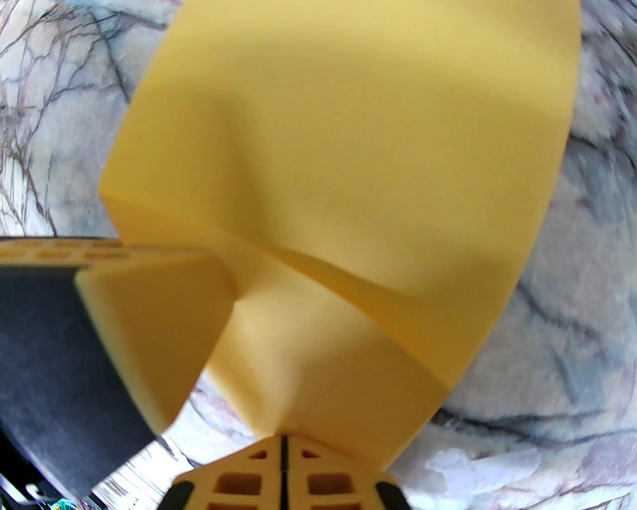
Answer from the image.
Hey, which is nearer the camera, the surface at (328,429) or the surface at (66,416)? the surface at (66,416)
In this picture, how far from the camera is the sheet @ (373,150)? 0.062 meters
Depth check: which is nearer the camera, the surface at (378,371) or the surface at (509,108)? the surface at (509,108)
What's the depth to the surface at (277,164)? 0.071 meters
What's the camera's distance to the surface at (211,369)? 0.094 meters
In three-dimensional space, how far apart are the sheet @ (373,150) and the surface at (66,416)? 0.077 meters
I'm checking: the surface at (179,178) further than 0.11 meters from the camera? no
